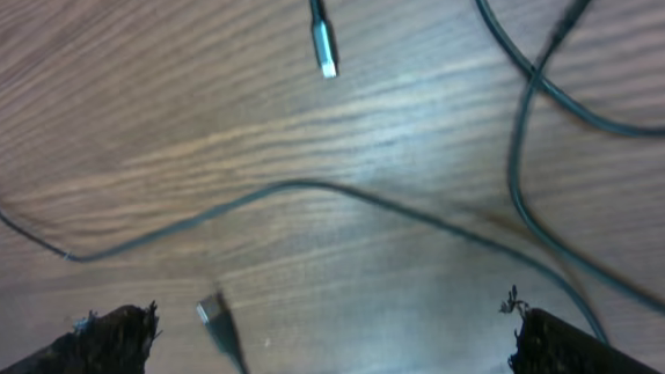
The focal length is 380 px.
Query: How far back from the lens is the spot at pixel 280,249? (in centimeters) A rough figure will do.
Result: 24 cm
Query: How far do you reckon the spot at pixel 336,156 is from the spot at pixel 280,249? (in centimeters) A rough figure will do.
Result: 7 cm
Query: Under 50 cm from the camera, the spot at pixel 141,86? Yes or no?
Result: Yes
